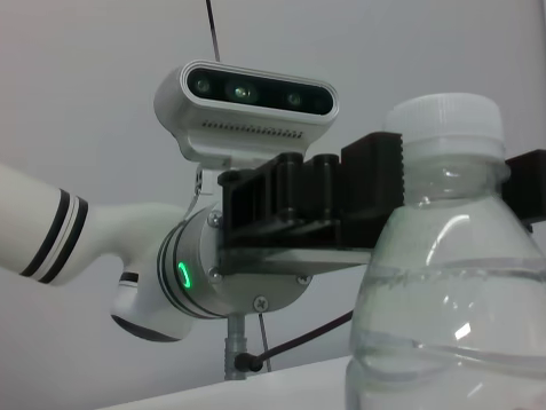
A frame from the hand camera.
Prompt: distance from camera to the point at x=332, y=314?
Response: The camera is 80.8 centimetres from the point at x=332, y=314.

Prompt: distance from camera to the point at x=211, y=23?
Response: The camera is 72.9 centimetres from the point at x=211, y=23.

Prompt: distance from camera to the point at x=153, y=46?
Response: The camera is 72.5 centimetres from the point at x=153, y=46.

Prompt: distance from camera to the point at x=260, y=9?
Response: The camera is 73.7 centimetres from the point at x=260, y=9.

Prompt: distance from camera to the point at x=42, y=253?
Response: The camera is 39.7 centimetres from the point at x=42, y=253.

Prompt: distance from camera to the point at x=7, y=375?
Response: The camera is 75.6 centimetres from the point at x=7, y=375.

